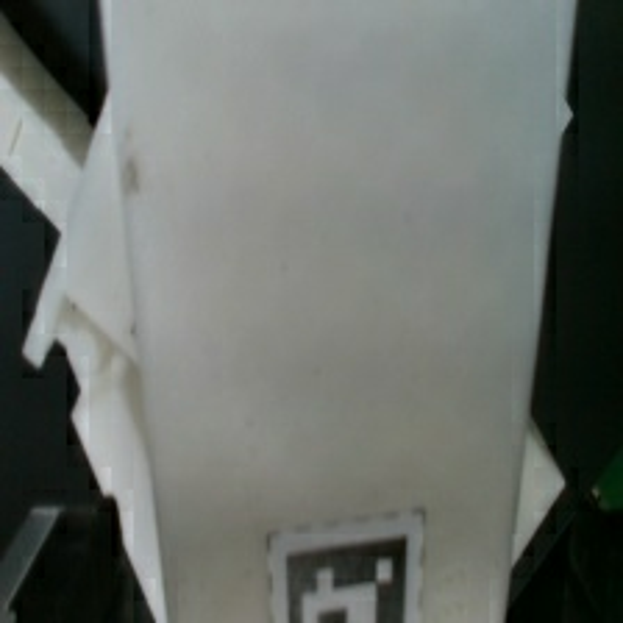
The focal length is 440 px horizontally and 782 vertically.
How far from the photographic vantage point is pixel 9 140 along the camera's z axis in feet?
0.59

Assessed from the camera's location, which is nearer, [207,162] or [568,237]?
[207,162]

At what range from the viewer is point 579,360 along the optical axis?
269 mm

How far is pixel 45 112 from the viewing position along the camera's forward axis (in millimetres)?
188

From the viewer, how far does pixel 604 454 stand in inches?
11.33

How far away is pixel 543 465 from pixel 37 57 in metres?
0.23

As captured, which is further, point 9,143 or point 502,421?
point 9,143

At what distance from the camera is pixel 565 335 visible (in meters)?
0.26

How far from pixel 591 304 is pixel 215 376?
10.54 inches

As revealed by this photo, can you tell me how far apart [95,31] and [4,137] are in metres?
0.05

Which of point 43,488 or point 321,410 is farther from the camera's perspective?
point 43,488

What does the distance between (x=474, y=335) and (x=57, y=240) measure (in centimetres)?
22.3

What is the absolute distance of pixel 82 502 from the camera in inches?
10.25

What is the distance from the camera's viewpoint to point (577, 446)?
0.28 metres

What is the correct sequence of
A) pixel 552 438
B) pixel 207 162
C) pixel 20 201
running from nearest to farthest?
pixel 207 162 → pixel 20 201 → pixel 552 438

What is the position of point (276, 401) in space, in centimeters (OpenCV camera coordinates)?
(-0.6, 0.8, 6.2)

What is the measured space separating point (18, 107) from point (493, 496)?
0.20 m

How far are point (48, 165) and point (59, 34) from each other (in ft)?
0.14

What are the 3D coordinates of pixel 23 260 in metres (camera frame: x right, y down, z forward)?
(-0.148, -0.013, 0.224)

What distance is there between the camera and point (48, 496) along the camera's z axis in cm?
25.7

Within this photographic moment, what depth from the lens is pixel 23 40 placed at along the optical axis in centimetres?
20.1

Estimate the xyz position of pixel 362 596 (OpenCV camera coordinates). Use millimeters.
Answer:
(8, 27, 73)

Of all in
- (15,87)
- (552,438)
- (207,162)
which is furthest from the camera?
(552,438)
